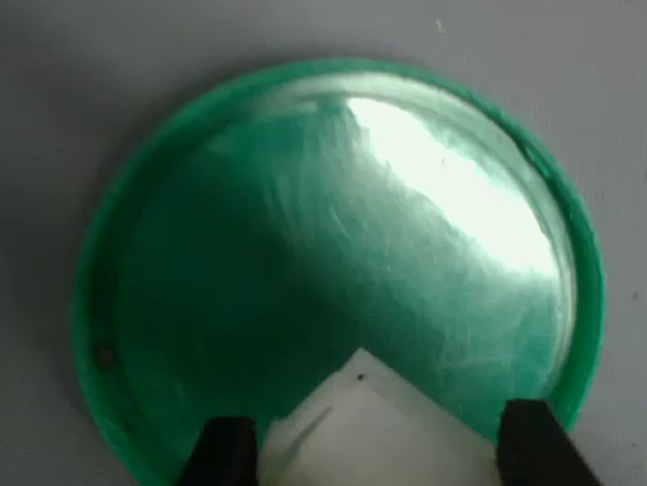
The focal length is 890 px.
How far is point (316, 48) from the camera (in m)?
0.15
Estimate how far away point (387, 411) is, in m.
0.12
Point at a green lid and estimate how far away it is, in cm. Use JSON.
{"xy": [328, 209], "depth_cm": 15.3}
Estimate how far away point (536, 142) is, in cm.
15.1
